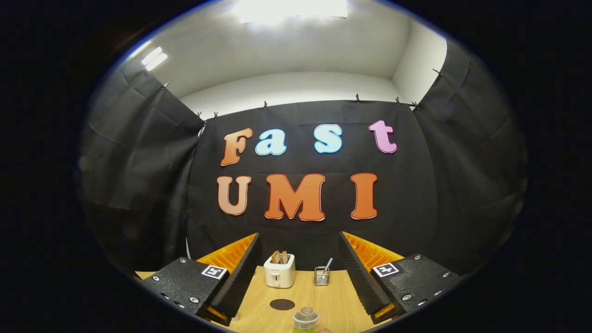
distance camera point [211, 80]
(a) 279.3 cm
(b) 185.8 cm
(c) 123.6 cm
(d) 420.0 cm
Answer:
b
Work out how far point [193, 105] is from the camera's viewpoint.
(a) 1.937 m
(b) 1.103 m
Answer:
a
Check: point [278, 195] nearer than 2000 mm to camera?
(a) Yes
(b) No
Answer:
a
